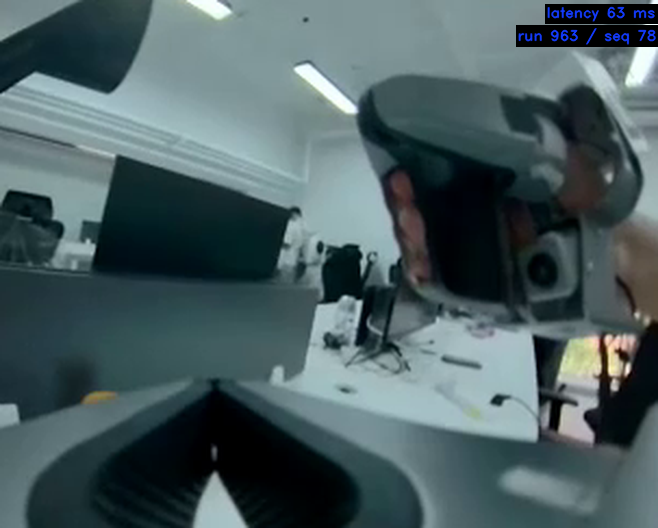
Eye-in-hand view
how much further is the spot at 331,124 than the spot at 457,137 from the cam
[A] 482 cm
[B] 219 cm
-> A
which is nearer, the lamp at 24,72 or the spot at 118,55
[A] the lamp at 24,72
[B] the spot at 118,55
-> A
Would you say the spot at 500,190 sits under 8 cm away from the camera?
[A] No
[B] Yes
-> A
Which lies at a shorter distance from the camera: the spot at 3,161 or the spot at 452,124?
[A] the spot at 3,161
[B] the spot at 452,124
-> B
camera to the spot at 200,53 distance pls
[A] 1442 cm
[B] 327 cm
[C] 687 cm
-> B
